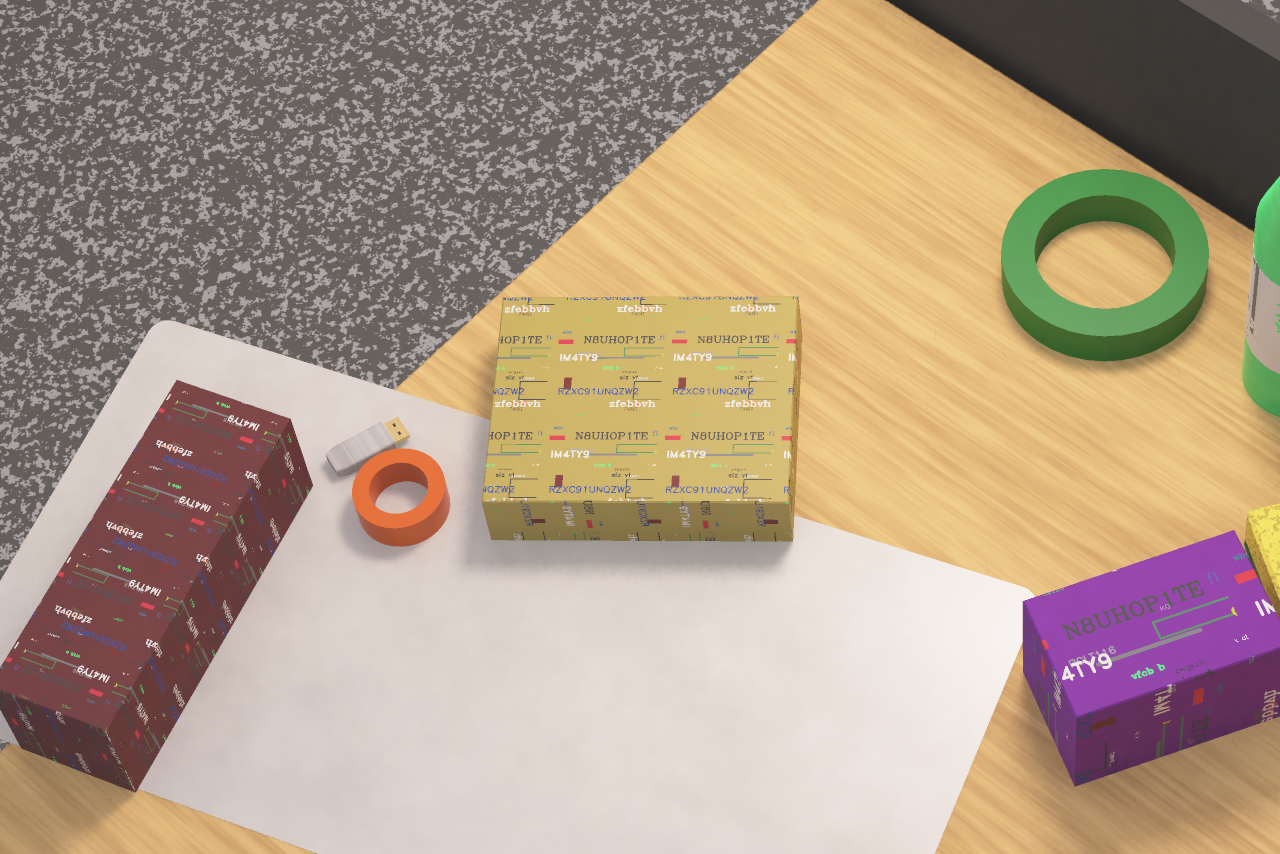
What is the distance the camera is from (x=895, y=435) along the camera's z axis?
1.797 metres

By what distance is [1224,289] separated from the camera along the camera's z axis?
5.995ft

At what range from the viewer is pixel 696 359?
178.7 cm

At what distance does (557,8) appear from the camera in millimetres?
2894

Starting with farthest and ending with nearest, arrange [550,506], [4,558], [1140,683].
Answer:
[4,558] → [550,506] → [1140,683]

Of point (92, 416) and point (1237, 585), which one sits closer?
point (1237, 585)

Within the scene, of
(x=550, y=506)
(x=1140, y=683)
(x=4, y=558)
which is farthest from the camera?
(x=4, y=558)

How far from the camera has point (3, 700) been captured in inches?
66.67

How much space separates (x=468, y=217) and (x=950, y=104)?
3.028 ft

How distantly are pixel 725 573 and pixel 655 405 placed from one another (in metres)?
0.097

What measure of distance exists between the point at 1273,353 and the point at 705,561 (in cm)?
31.5

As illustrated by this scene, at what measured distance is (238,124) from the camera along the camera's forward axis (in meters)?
2.859

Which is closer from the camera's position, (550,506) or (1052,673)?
(1052,673)

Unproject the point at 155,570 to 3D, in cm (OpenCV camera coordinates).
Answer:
(-24.8, 7.3, 171.4)

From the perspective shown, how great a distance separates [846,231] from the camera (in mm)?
1873

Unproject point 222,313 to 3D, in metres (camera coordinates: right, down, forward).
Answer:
(-0.343, -0.093, 2.751)

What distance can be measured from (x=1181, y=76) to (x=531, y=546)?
43.3 cm

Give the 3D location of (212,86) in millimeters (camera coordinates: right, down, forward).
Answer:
(-368, -293, 2884)

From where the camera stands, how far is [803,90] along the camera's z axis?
1.931 meters

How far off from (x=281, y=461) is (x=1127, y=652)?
0.456 m

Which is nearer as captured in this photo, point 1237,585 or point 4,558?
point 1237,585

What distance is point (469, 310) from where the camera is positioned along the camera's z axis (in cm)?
272.9

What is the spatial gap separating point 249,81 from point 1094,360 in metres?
1.249
